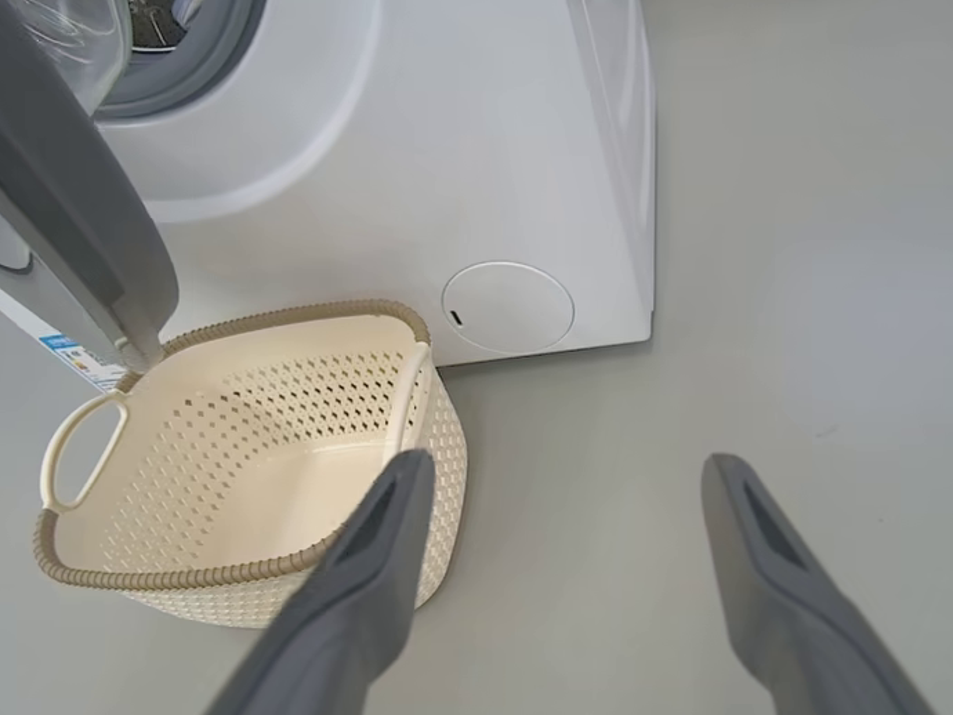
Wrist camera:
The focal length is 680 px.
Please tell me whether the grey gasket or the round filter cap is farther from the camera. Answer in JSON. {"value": "round filter cap"}
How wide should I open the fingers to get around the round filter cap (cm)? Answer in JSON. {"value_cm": 10.4}
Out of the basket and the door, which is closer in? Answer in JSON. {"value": "door"}
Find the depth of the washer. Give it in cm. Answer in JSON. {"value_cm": 38.9}
